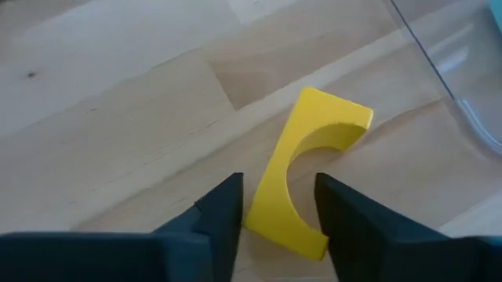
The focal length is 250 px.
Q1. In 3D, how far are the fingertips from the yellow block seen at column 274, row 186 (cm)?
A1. I estimate 1.9 cm.

